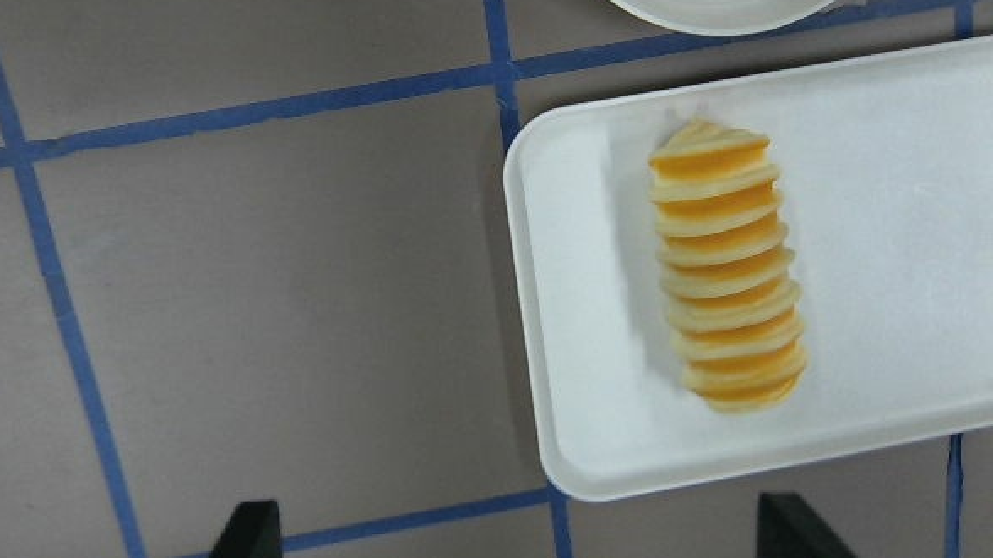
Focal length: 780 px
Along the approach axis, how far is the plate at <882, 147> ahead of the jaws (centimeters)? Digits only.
26.2
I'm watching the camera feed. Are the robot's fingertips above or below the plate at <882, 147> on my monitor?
below
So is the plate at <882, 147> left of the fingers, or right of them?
right
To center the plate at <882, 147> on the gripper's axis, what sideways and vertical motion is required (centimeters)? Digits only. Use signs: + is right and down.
(21.4, -7.9)
